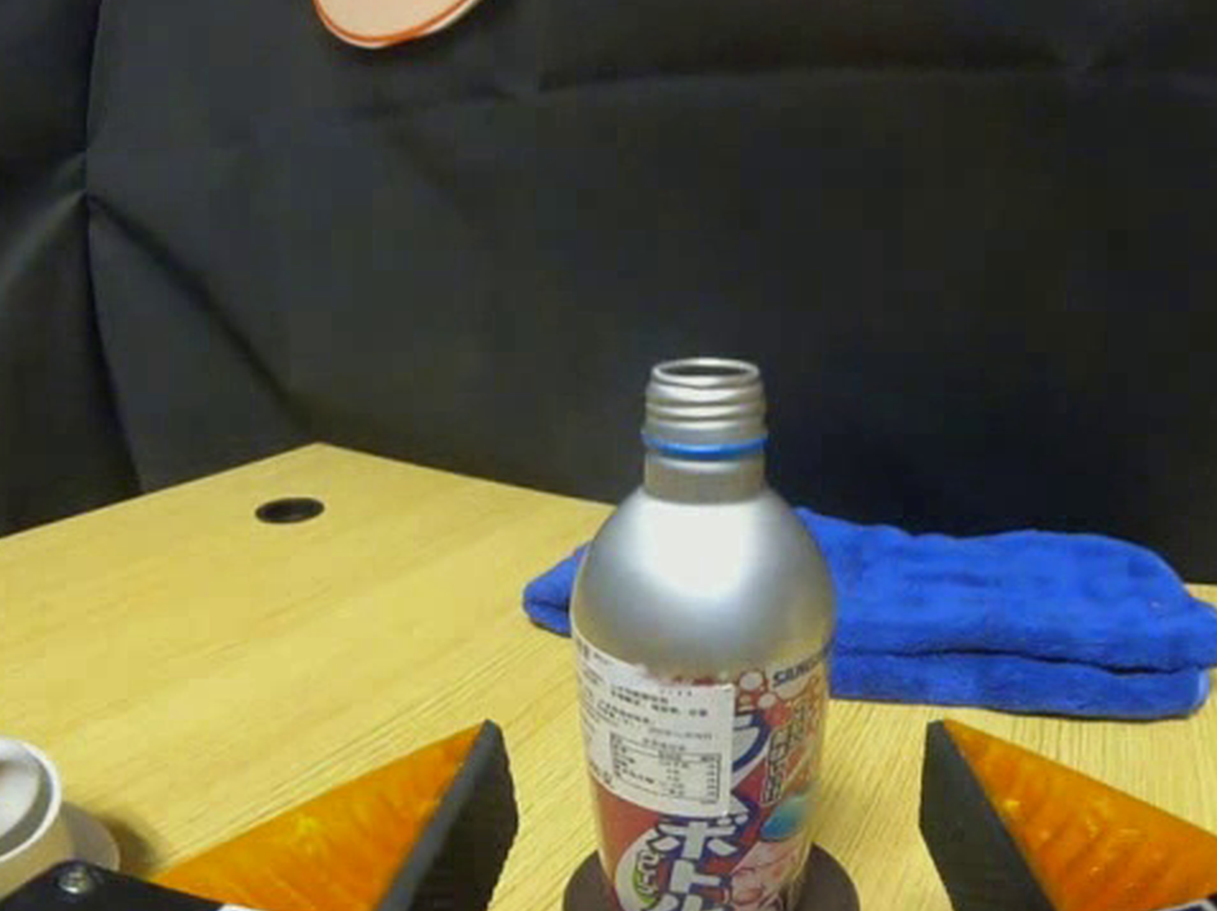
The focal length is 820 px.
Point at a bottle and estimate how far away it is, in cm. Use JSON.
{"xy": [705, 585], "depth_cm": 14.4}
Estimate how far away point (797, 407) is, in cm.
44.5
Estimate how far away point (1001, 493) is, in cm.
40.8
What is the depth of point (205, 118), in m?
0.563
